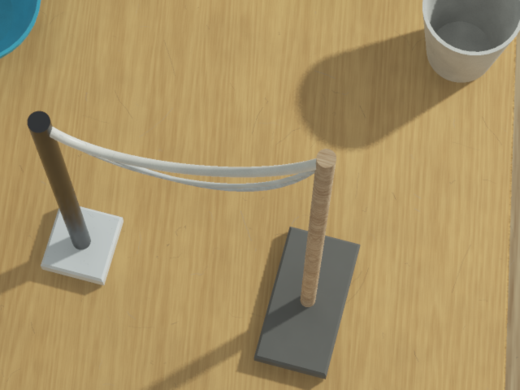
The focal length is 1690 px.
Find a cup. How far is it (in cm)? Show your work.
Pixel: (468, 34)
Endpoints: (426, 41), (511, 41)
Size in pixels = 511 - 426 = 85 px
Physical size: about 7.2 cm
Depth = focal length * physical size / size in pixels = 1690 * 7.2 / 85 = 143.2 cm
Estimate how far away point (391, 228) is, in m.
1.405
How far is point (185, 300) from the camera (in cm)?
138.6
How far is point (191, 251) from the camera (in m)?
1.398
